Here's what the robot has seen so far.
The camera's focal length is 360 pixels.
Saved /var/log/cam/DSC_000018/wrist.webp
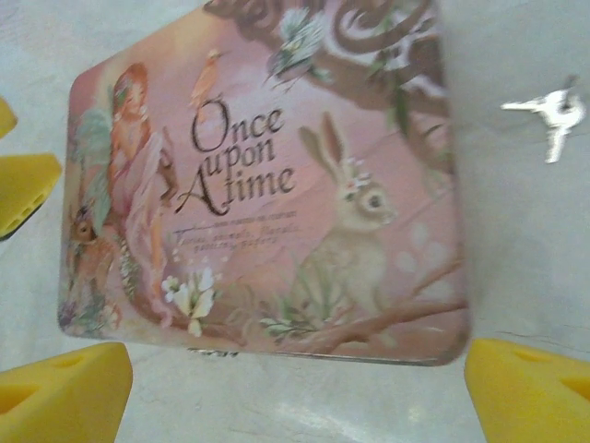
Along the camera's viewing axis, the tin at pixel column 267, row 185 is 0.16 m out.
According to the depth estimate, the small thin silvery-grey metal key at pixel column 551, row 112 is 0.18 m from the camera.
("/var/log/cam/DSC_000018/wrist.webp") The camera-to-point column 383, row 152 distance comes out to 0.13 m.
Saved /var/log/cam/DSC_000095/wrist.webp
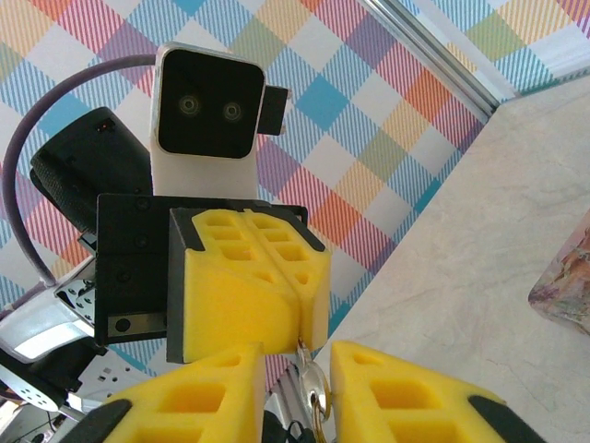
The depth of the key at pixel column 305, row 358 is 0.09 m.
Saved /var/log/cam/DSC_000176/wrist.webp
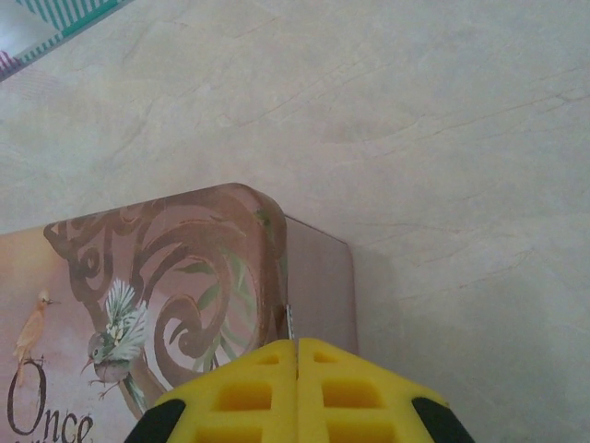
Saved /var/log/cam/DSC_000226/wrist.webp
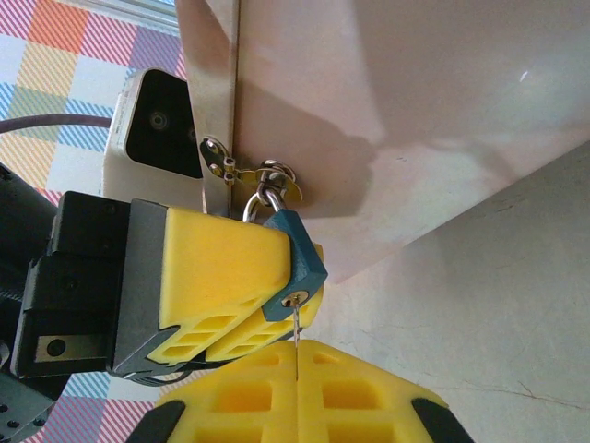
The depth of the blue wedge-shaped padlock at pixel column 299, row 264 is 0.10 m.
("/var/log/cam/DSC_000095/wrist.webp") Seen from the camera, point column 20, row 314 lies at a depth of 0.35 m.
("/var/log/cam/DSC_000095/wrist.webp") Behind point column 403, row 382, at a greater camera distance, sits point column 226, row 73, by 0.08 m.
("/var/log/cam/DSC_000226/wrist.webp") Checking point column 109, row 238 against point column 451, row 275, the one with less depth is point column 109, row 238.
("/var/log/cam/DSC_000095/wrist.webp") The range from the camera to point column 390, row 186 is 0.81 m.
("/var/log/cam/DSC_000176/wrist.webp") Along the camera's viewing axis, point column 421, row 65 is 0.18 m out.
